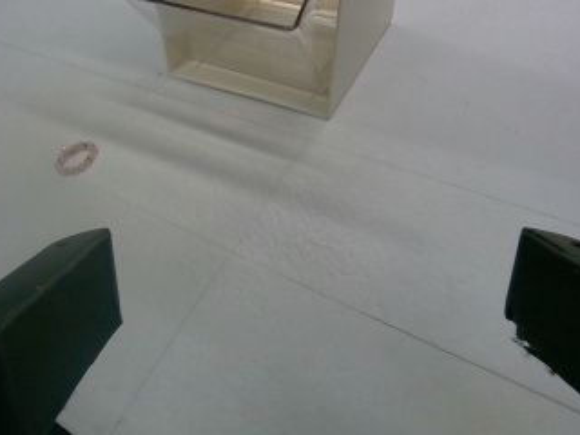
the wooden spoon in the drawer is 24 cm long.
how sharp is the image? a bit soft and grainy
From where this photo was taken, how far away is the box at (281, 55)? Close to 273mm.
Any idea how far the box at (281, 55) is from the point at (490, 265)? Close to 188mm.
How far is the point at (129, 40) to the point at (430, 287)? It comes to 318mm.
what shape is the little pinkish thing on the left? it's a ring shape, like a small loop with an open middle.
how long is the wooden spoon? 24 cm
Report the depth value at the point at (232, 397). About 176mm.
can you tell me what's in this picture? a gripper's two dark fingers are over a white surface with thin seam lines, with a small pinkish ring on the left and a cream-colored, open box-like container with a clear part at the top.
